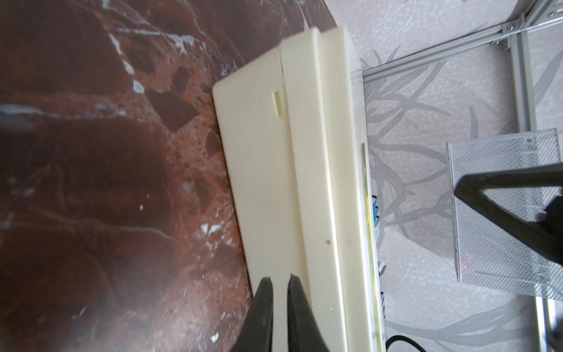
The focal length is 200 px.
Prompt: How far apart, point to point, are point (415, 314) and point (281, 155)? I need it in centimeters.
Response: about 82.2cm

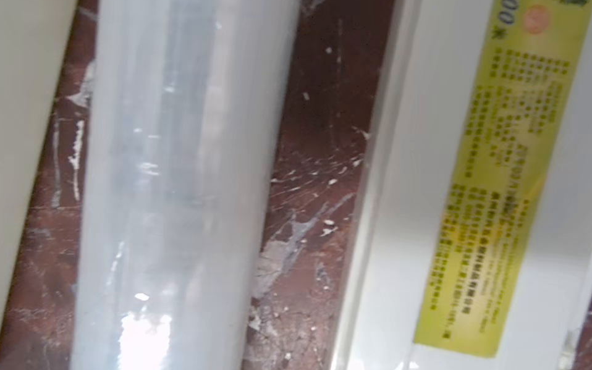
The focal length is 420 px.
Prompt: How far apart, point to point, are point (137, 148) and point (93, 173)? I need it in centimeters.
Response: about 1.9cm

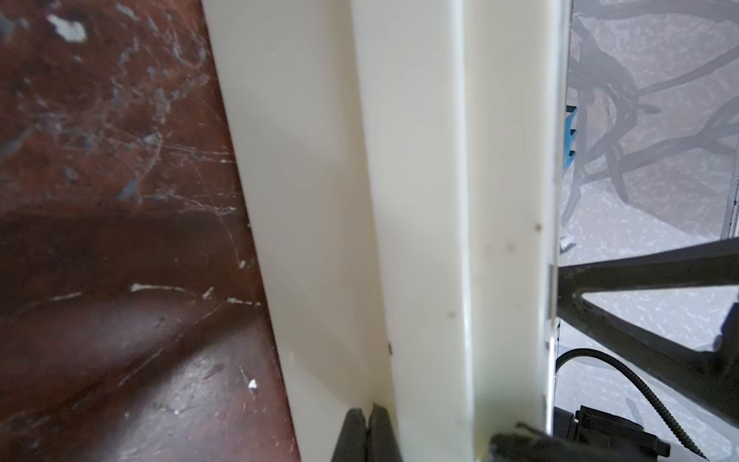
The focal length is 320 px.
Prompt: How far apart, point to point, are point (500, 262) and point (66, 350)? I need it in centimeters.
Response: about 10.9cm

